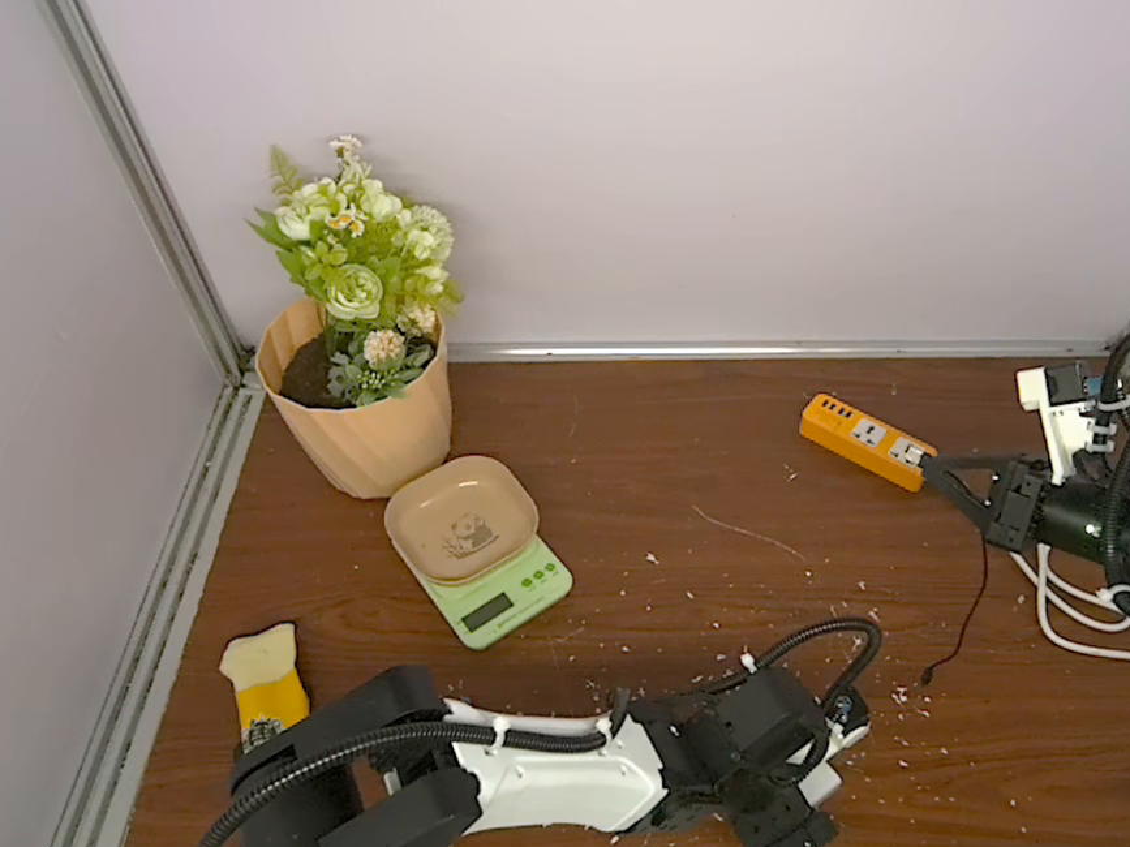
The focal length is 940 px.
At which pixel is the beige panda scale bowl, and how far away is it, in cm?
(462, 516), 102.9 cm
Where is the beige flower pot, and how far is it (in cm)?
(402, 445), 99.2 cm
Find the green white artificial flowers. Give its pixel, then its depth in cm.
(377, 266), 94.0 cm
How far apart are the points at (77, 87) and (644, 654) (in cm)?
80.2
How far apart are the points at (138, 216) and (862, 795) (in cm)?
98.0
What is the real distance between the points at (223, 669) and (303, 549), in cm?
15.8
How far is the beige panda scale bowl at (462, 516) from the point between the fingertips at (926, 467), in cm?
49.5
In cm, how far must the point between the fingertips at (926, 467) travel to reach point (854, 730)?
22.5
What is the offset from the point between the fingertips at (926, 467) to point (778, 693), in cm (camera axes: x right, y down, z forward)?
-14.2, 15.9, -11.5
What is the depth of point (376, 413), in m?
0.946
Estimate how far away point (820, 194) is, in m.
1.074
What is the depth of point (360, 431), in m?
0.970
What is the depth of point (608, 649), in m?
0.968
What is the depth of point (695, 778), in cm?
64.0
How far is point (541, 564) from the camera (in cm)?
100.9
